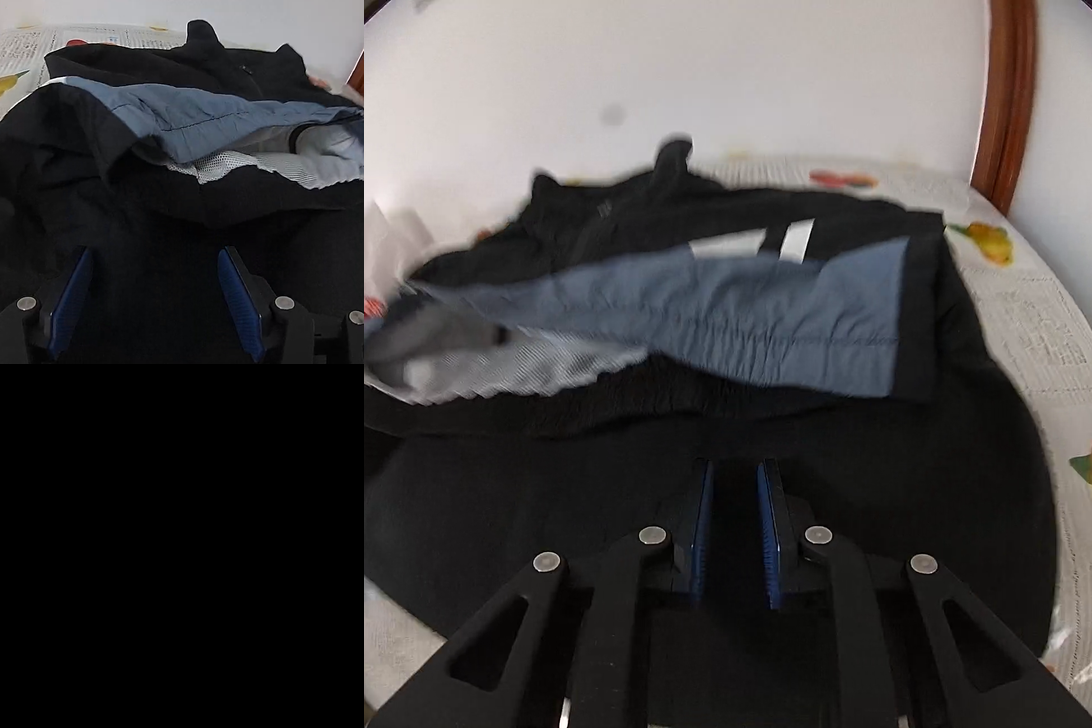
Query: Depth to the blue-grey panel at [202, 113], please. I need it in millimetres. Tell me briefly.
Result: 165 millimetres from the camera.
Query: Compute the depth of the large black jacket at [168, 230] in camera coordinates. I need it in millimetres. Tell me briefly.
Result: Approximately 145 millimetres.
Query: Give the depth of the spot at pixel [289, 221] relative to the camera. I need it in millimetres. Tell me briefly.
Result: I'd estimate 178 millimetres.
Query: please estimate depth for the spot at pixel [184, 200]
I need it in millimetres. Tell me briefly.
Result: Approximately 151 millimetres.
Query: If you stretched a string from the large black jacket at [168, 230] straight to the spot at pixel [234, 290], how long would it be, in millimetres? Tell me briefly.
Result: Approximately 59 millimetres.
